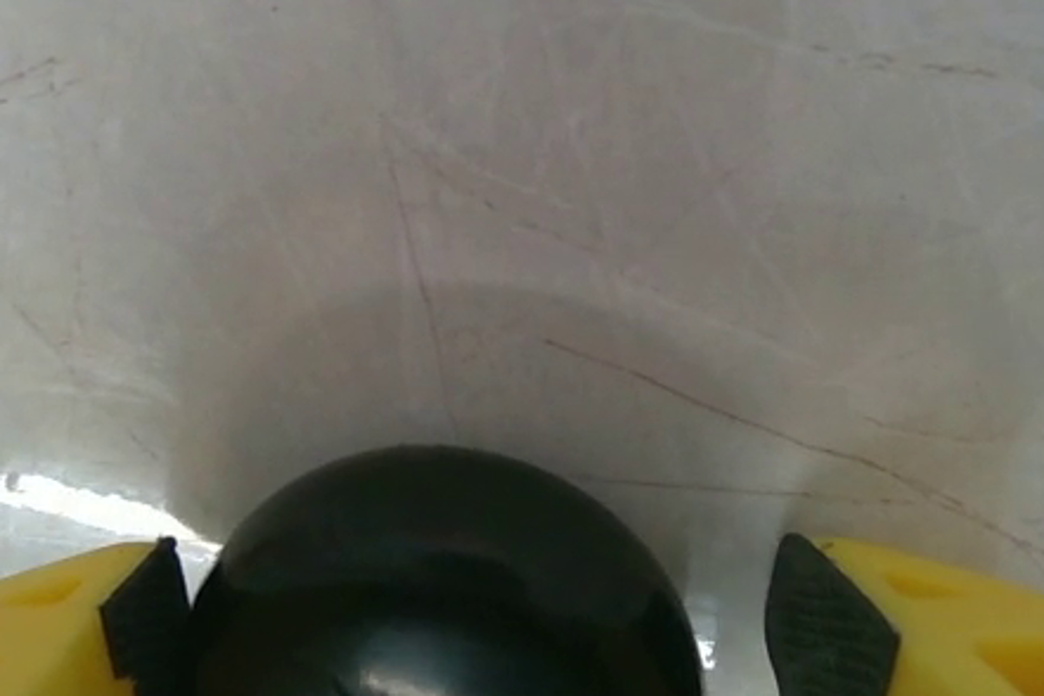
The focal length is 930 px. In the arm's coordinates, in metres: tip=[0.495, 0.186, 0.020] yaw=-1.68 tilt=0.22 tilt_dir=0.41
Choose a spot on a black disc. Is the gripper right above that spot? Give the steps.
Black disc: at (429, 623)
Spot straight below the gripper: (477, 588)
Error right in the picture ≈ -0.002 m
Error up in the picture ≈ 0.008 m, after correcting for the viewing angle (in raw pixels, the point is below the landing spot)
Picture right, in the arm's axes = (cos(yaw), sin(yaw)) = (cos(-1.68), sin(-1.68)) = (-0.109, -0.994)
Picture up, in the arm's axes = (-sin(yaw), cos(yaw)) = (0.994, -0.109)
Move = error right · picture right + error up · picture up = -0.002 · (-0.109, -0.994) + 0.008 · (0.994, -0.109) = (0.008, 0.001) m
Target = tip + move = (0.495, 0.186) + (0.008, 0.001) = (0.503, 0.187) m
Distance to move = √(0.008² + 0.001²) = 0.008 m
Lined up (within 0.02 m)? 0.008 < 0.02, so yes
